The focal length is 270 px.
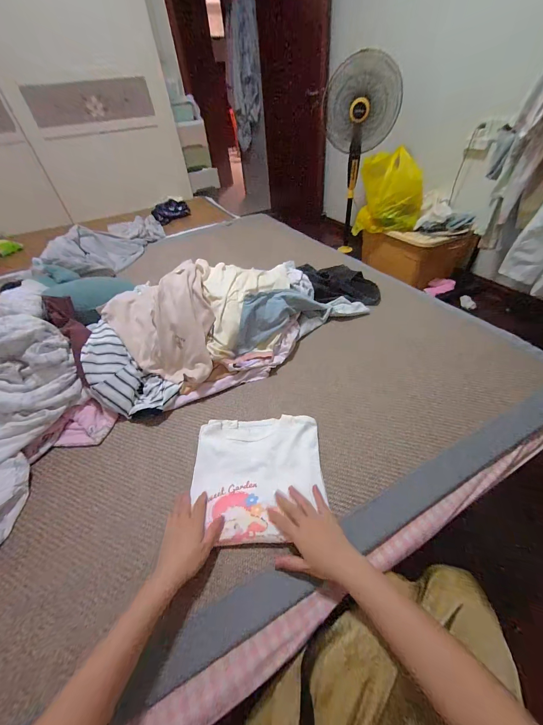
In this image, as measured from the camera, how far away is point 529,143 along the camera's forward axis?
104.9cm

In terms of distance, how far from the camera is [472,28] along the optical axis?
4.594ft

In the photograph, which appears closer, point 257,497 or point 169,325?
point 257,497

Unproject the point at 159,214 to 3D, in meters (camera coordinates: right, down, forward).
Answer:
(-0.852, -1.121, 2.046)

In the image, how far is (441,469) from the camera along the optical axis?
20.59 inches

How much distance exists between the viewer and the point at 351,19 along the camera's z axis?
1726 millimetres

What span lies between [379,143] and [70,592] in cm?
267.6

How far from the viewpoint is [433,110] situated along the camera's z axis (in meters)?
1.668

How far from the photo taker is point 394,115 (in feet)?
5.881

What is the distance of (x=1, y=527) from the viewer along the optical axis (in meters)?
0.510

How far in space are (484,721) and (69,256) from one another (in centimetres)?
165.2

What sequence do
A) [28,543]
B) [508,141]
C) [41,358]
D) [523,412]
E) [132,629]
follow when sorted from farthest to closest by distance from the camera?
[508,141]
[41,358]
[523,412]
[28,543]
[132,629]

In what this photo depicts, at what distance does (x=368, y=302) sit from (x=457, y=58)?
5.532ft

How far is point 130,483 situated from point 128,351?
0.338 metres

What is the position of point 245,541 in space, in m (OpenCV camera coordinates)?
(-0.042, 0.295, 0.443)

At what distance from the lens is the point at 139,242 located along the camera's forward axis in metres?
1.599

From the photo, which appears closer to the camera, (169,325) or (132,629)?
(132,629)

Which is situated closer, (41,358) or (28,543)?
(28,543)

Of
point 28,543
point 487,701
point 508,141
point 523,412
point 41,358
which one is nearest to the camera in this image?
point 487,701

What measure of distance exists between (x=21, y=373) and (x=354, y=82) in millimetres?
2470

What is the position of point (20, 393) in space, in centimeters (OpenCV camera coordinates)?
(-58.2, 7.1, 62.4)

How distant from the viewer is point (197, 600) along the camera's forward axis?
16.03 inches

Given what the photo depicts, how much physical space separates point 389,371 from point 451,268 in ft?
4.838
